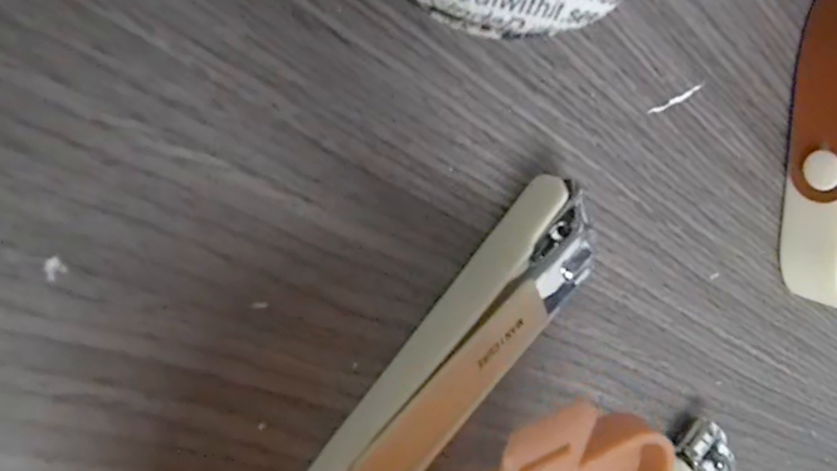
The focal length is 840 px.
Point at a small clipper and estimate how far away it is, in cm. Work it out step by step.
Pixel: (488, 317)
Edges: (410, 338), (484, 397)
Span in pixels = √((484 − 410)² + (397 − 338)²) = 95 px
Actual span ≈ 1.9 cm
Distance = focal length × actual span ÷ span in pixels = 840 × 1.9 ÷ 95 = 16.8 cm
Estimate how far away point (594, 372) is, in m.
0.22
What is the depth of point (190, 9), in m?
0.12
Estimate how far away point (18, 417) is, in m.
0.12
